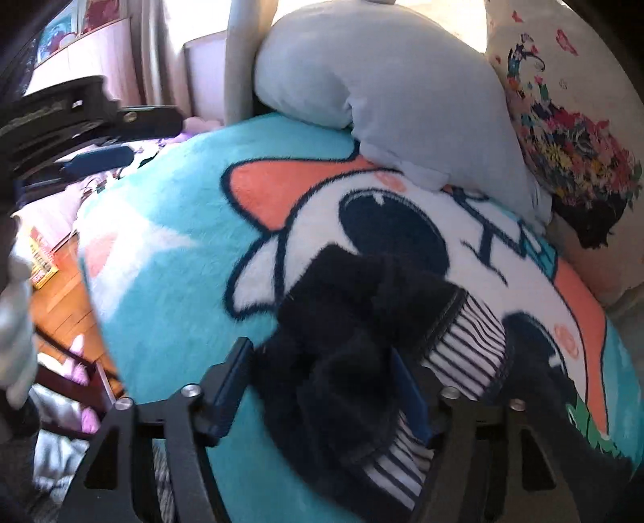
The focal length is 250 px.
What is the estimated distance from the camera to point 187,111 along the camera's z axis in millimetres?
842

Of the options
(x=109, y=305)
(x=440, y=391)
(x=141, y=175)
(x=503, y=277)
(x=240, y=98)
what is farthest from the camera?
(x=240, y=98)

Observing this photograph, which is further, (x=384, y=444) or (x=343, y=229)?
(x=343, y=229)

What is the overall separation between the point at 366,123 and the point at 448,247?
16.1cm

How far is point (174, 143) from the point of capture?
62.2cm

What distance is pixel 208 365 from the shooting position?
0.393 ft

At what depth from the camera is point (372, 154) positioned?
0.245 m

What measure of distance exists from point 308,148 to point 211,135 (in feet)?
0.418

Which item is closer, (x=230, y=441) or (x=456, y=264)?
(x=230, y=441)

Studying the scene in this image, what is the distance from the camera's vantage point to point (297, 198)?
0.641 ft

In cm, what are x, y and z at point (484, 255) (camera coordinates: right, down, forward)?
(14.8, -2.0, 18.6)

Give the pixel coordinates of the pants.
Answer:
(354, 329)

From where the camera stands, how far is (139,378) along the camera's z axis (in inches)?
4.25

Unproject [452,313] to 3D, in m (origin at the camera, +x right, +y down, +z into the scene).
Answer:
(0.068, 0.018, 0.113)

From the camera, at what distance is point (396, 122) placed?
0.677 feet

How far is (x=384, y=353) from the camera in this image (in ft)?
0.340

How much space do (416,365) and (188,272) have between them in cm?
14.6

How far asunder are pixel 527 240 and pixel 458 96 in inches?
6.78
